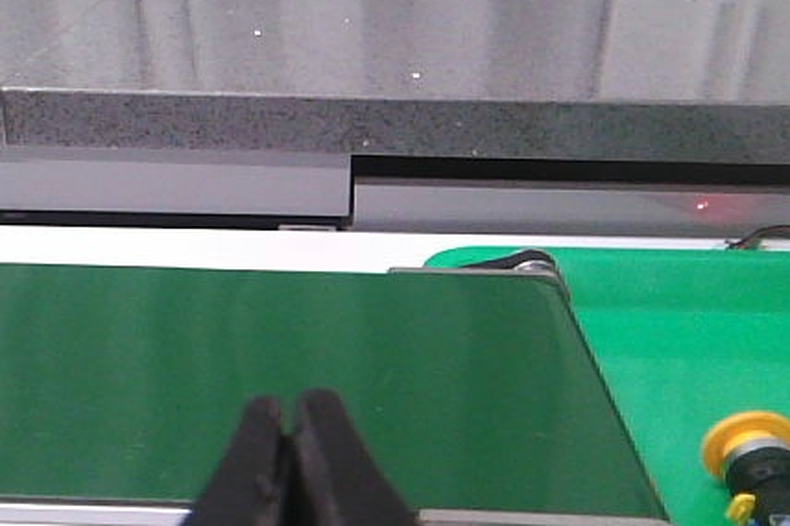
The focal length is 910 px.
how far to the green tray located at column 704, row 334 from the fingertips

43.6 centimetres

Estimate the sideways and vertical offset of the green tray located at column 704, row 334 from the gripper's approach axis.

21.7 centimetres right, 16.1 centimetres down

